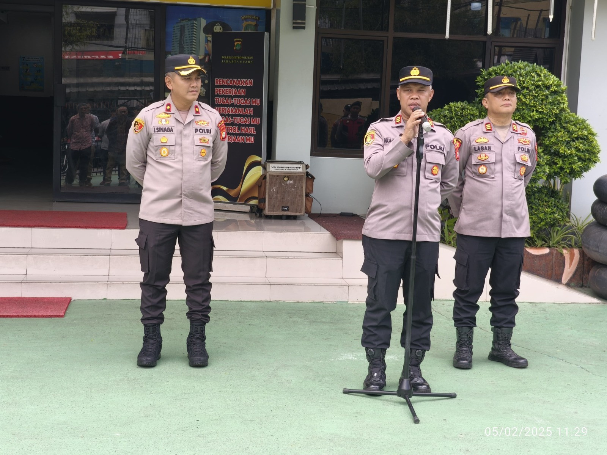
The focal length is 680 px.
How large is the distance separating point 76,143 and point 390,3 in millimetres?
3997

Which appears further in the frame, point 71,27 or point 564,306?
point 71,27

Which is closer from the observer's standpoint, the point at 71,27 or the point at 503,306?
the point at 503,306

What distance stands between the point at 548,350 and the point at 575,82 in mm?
4180

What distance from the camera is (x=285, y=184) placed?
723 cm

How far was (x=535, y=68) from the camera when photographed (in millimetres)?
6309

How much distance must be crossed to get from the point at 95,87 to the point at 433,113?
3.92m

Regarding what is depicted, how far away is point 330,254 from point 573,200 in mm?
3205

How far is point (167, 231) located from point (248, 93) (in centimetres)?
419

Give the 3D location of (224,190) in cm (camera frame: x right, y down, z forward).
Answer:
(-91, -43, 778)

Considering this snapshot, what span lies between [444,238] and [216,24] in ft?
12.6

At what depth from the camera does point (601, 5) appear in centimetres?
738

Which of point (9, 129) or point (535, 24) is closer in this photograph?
point (535, 24)

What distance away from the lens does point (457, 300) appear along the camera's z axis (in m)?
4.22

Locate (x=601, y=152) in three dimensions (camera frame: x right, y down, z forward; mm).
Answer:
(3318, -831, 7562)

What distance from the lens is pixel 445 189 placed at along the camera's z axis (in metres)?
3.73

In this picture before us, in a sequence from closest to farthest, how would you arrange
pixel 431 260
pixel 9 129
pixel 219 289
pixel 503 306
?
pixel 431 260
pixel 503 306
pixel 219 289
pixel 9 129

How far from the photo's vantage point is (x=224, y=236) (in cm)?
603

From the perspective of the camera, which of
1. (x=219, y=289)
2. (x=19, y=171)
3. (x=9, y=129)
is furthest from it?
(x=9, y=129)

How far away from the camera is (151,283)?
3.90 m

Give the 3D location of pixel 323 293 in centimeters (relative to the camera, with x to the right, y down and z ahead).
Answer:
(16, 54, 554)

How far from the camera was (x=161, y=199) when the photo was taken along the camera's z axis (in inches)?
152

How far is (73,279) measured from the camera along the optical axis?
538 centimetres
